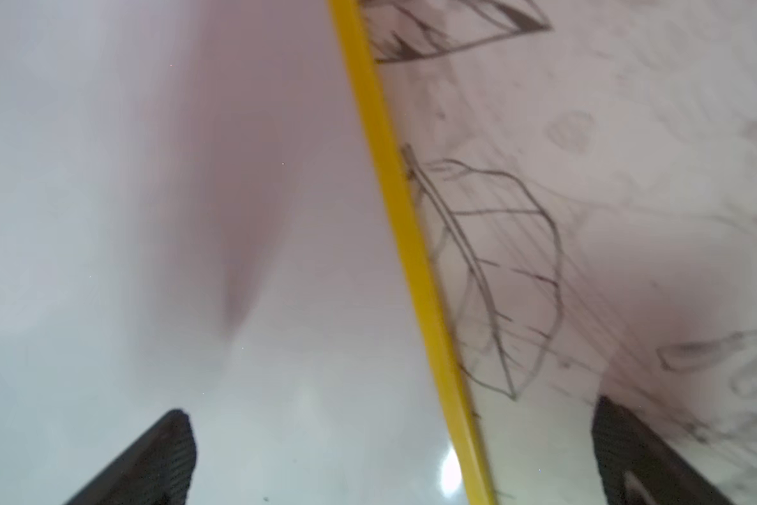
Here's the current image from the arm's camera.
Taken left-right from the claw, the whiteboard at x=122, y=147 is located 7.3 cm left.
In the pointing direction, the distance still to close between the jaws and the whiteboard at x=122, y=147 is 4.5 cm.
